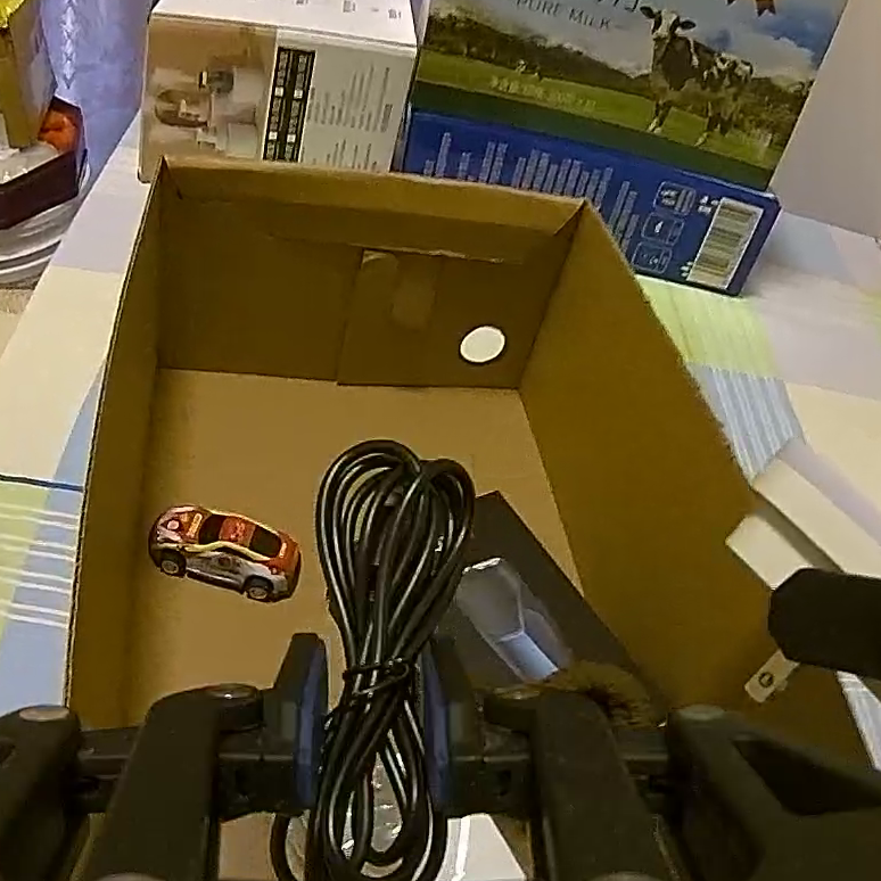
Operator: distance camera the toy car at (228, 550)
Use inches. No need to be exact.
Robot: I'd say 14 inches.
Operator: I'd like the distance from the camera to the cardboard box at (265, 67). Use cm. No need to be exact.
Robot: Looks like 53 centimeters.
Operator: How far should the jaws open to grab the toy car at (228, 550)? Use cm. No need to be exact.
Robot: It measures about 3 centimeters.
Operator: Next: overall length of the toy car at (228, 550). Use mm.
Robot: I'd put the toy car at (228, 550) at 66 millimeters.
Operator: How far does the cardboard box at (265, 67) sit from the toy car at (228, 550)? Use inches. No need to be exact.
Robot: 14 inches
